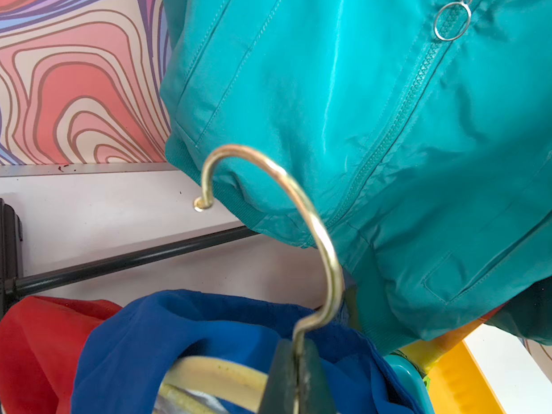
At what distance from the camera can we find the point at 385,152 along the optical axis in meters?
0.23

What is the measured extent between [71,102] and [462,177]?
1.652 ft

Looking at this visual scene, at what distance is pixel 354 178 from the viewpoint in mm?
247

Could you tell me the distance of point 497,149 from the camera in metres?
0.21

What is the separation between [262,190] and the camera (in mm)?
242

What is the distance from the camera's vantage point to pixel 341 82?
196 millimetres

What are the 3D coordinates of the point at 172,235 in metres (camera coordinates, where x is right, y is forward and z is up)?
(-0.158, 0.476, -0.040)

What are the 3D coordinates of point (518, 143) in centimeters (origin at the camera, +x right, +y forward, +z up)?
(16.9, 19.7, 4.1)

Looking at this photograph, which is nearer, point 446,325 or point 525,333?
point 446,325

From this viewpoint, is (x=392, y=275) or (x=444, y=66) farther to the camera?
(x=392, y=275)

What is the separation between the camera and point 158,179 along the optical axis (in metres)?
0.53

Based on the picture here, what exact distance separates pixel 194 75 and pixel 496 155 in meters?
0.21

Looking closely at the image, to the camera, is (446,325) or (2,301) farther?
(2,301)

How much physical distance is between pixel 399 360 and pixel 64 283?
1.318 ft

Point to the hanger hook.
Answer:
[310,211]

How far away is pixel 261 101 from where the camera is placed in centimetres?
19.1

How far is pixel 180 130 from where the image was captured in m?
0.21

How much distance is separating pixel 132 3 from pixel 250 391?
0.44 m
